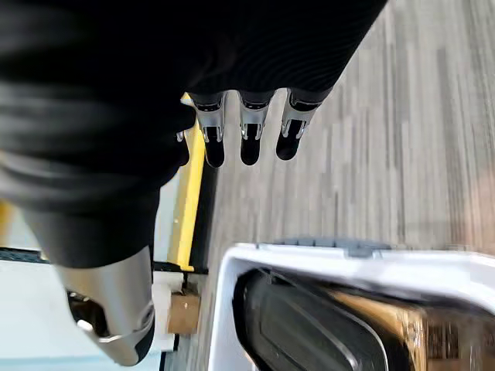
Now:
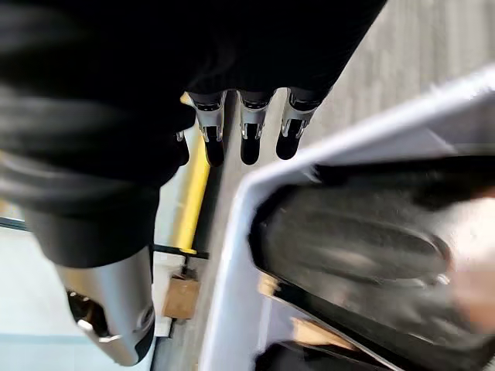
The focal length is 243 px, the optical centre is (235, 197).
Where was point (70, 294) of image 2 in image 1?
on the gripper
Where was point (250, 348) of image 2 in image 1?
out of view
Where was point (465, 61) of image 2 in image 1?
[426, 109]
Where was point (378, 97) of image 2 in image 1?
[350, 133]
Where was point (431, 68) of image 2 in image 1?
[396, 111]
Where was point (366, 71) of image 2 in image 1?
[338, 104]
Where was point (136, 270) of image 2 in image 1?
on the gripper
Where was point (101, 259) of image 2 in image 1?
on the gripper
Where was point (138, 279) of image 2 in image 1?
on the gripper
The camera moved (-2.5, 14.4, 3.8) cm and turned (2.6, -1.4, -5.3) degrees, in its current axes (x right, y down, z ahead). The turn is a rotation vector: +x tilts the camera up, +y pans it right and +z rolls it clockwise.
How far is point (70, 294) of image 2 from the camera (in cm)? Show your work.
In image 1: it moves with the camera, so can't triangulate
Estimated depth ≈ 7.0 cm
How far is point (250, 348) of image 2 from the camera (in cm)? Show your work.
In image 1: out of view, so can't triangulate
Estimated depth ≈ 40.8 cm
